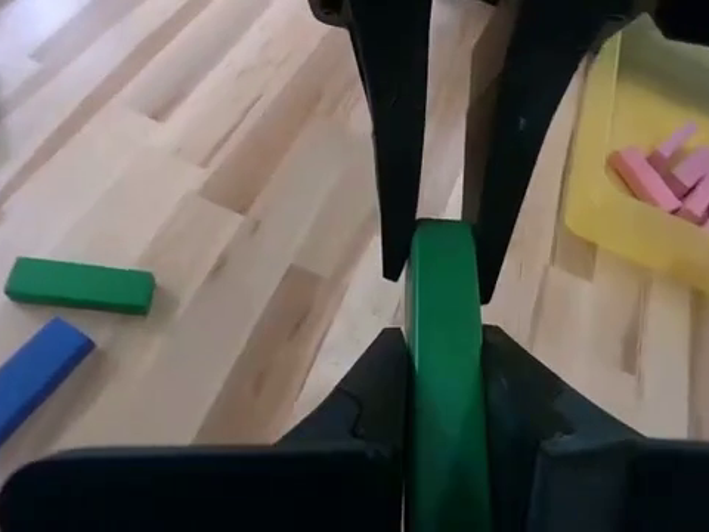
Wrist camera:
the green block at column 58, row 282 grip opening - 1 inch
deeper of the green block at column 58, row 282 and the pink block at column 629, row 164 - the pink block
the green block at column 58, row 282 ↔ the pink block at column 629, row 164 distance - 18 inches
